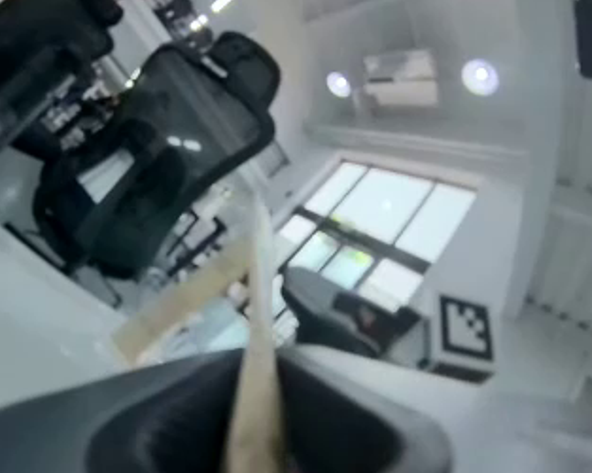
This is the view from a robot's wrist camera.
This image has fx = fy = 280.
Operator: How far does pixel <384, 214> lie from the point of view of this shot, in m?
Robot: 5.107m.
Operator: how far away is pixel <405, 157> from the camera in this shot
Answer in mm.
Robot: 5391mm.
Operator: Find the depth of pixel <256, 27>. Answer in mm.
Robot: 5016mm.
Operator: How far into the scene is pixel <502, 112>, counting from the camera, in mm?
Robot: 4277mm.
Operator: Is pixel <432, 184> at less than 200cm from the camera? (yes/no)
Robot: No.
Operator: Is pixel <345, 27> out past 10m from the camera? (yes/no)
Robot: No.
